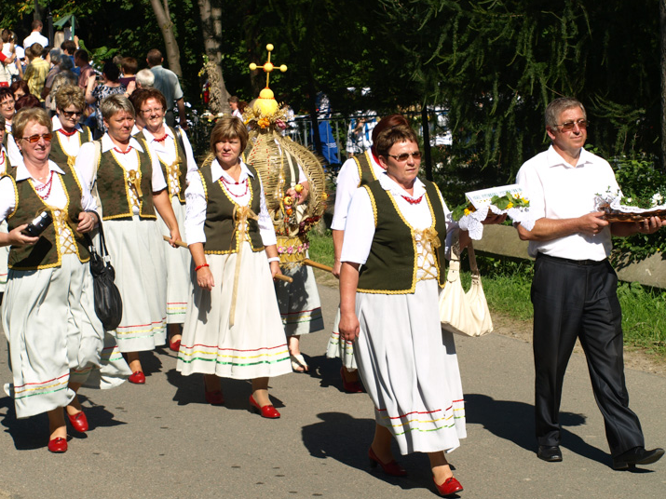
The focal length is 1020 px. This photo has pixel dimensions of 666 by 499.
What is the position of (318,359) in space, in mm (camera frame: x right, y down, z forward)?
(-125, 928, 8580)

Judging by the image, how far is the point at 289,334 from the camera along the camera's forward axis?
26.6 ft

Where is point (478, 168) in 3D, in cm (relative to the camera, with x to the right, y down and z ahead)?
(183, -101, 1286)

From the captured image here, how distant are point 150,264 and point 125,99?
1.33m

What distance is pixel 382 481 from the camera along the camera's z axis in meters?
5.58

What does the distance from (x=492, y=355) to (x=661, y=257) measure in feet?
6.59

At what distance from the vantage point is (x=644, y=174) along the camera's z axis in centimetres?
1017

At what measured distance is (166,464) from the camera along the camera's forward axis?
19.4 feet

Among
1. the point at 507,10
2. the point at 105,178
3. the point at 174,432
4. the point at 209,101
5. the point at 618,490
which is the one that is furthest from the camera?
the point at 209,101

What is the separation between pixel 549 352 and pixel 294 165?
278 cm

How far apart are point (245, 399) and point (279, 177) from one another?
5.48ft

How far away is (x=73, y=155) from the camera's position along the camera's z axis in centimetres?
879

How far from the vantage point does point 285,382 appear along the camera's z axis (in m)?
7.89

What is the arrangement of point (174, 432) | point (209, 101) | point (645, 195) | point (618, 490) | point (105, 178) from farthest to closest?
point (209, 101) > point (645, 195) > point (105, 178) > point (174, 432) > point (618, 490)

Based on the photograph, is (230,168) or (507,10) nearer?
(230,168)

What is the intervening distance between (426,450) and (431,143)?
385 inches

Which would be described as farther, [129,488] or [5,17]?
[5,17]

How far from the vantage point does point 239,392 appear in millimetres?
7636

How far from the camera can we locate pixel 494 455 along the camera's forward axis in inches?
236

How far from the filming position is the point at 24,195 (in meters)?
5.93

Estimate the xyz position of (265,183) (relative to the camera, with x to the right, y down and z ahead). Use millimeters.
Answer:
(-500, -489, 7639)

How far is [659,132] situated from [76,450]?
304 inches

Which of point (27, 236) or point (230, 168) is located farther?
point (230, 168)
